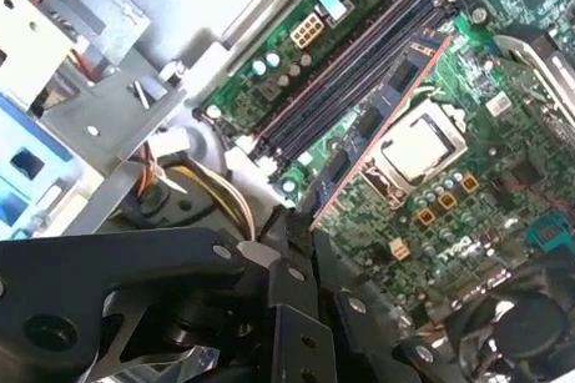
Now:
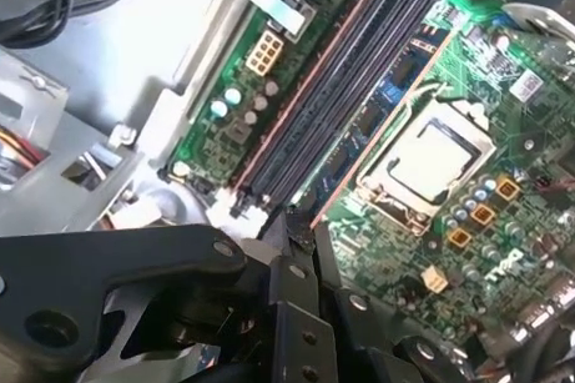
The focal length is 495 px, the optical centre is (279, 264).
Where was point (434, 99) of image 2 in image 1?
[429, 98]
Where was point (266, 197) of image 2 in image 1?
[279, 150]
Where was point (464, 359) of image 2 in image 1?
[409, 322]
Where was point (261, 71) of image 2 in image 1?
[301, 44]
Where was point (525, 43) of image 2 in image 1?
[504, 68]
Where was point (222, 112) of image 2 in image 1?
[260, 71]
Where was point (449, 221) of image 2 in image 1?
[420, 201]
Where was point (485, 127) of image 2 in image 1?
[462, 130]
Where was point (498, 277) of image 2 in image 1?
[448, 257]
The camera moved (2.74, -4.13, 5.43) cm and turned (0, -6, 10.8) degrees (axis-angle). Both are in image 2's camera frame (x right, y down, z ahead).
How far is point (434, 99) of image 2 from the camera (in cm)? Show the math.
Match in image 1: (429, 98)
Lens distortion: small
With the camera's turn undone = (429, 98) rotated by (0, 6, -10.8) degrees = (452, 61)
Shift in y = 61 - 99 = -38 px
Pixels from centre = 61 - 264 = -203 px
Depth = (focal length * move down - pixels from centre * move ahead) / shift = (495 * (-4.13) - (-203) * 5.43) / (-38) = (-2044.35 - (-1102.29)) / (-38) = -942.06 / (-38) = 24.8 cm
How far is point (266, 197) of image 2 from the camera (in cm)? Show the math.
Match in image 1: (279, 150)
Lens distortion: small
With the camera's turn undone = (279, 150) rotated by (0, 6, -10.8) degrees = (309, 147)
Shift in y = 147 - 197 = -50 px
Pixels from centre = 147 - 264 = -117 px
Depth = (focal length * move down - pixels from centre * move ahead) / shift = (495 * (-4.13) - (-117) * 5.43) / (-50) = (-2044.35 - (-635.31)) / (-50) = -1409.04 / (-50) = 28.2 cm
